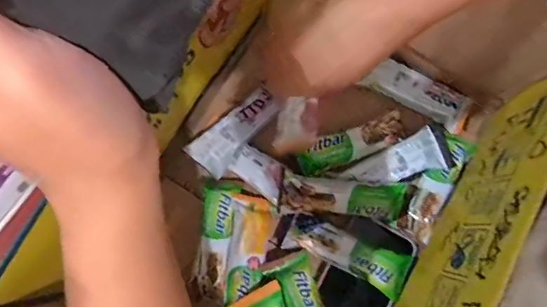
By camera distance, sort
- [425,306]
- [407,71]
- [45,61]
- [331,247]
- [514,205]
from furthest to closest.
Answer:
[407,71], [331,247], [425,306], [514,205], [45,61]

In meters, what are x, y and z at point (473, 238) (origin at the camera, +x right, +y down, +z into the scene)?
(0.154, 0.066, 0.344)

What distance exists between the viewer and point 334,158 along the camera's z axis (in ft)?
1.53

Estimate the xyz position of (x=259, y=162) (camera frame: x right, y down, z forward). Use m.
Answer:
(-0.015, 0.009, 0.481)

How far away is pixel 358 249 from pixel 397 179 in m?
0.08

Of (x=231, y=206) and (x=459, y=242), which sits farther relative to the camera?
(x=231, y=206)

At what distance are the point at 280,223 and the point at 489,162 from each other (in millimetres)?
216

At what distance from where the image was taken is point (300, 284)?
433 millimetres

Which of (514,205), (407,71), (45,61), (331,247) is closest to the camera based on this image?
(45,61)

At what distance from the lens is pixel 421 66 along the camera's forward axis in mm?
497

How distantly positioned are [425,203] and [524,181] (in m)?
0.14

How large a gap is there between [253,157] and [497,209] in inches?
9.61

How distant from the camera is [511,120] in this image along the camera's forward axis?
0.40m

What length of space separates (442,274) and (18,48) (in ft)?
1.12

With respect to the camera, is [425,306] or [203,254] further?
[203,254]

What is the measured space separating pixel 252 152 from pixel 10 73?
1.195ft

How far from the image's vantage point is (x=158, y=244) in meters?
0.18

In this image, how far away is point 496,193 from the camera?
0.35 metres

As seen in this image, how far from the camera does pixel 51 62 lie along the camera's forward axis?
131mm

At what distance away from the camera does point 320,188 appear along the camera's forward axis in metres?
0.44

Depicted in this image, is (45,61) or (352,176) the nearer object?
(45,61)

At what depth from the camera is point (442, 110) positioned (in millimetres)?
475

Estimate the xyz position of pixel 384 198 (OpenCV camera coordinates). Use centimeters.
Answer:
(11.2, 4.5, 44.9)
